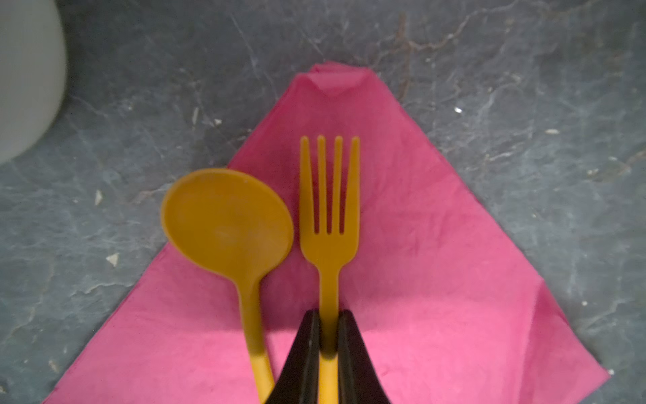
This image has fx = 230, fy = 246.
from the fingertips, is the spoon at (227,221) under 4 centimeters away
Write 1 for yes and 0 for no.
0

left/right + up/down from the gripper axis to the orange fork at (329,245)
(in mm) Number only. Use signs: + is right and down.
(2, -35)

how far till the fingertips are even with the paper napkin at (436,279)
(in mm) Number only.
7

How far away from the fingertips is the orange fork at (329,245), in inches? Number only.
1.4

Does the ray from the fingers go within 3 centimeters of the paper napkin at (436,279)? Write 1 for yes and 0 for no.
0

